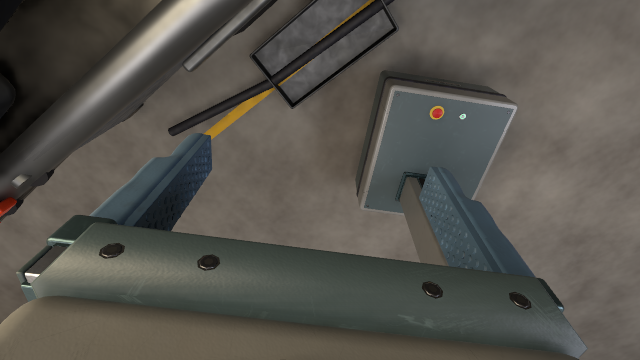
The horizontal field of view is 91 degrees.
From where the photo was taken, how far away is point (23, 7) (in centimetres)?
40.6

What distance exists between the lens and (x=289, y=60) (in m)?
1.235

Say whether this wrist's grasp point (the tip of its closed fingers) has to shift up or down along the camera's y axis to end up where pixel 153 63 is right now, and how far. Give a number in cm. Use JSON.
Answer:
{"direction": "up", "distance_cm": 13.6}

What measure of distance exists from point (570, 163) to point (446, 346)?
1773mm

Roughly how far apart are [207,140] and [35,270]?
0.089 m

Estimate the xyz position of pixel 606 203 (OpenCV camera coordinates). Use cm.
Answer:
(139.4, 11.4, 153.9)

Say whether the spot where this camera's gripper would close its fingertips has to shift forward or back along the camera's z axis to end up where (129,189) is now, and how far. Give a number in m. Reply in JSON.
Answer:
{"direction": "back", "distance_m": 0.056}

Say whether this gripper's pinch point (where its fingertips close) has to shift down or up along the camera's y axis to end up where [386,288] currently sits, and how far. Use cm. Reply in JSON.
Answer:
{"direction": "down", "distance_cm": 3.0}

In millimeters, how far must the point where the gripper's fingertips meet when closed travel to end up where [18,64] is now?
530

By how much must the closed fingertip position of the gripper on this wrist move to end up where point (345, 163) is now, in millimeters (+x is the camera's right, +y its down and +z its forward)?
(118, -70, 1302)

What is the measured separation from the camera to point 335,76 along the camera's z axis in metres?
1.218

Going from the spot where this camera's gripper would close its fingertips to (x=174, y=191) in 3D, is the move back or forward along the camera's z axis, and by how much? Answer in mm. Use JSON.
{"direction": "back", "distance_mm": 43}

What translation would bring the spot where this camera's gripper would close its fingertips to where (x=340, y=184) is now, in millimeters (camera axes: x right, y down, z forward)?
(99, 28, 1360)

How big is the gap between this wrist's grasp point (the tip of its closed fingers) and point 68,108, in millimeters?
421

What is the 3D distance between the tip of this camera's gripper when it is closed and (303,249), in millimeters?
90

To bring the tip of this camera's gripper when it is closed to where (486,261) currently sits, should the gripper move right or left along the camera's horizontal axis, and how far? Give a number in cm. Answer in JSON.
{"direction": "right", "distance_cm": 5.5}

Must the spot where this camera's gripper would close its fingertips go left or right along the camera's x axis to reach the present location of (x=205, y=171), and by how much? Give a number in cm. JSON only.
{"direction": "left", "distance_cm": 5.6}

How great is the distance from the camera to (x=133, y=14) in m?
0.407

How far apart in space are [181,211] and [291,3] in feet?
3.941

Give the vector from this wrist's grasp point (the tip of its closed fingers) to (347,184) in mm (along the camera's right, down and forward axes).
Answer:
(133, 28, 1359)
